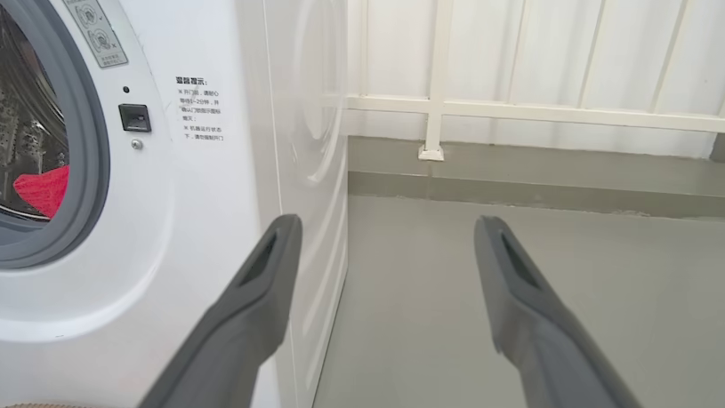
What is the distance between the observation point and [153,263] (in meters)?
0.385

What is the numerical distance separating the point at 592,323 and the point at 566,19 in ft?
2.387

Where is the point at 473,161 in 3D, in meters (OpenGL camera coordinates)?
(0.300, 0.116, -1.173)

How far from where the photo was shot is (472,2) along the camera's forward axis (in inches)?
40.41

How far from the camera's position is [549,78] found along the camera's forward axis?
3.630 feet

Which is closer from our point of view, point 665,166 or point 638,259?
point 638,259

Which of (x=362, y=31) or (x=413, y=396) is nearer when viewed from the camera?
(x=413, y=396)

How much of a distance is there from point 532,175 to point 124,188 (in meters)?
0.967

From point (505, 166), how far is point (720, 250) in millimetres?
492

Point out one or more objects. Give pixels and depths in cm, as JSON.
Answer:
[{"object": "white railing", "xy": [606, 112], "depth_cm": 107.8}]

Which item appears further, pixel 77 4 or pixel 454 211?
pixel 454 211

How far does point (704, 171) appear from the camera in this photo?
1.121m

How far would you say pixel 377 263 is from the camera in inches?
35.04

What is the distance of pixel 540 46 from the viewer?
1.068m

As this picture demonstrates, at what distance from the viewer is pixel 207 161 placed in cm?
32.3

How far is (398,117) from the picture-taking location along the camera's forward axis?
47.17 inches

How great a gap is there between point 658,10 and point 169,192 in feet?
3.929

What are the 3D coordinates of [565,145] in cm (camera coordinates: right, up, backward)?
(58.6, 16.9, -123.7)
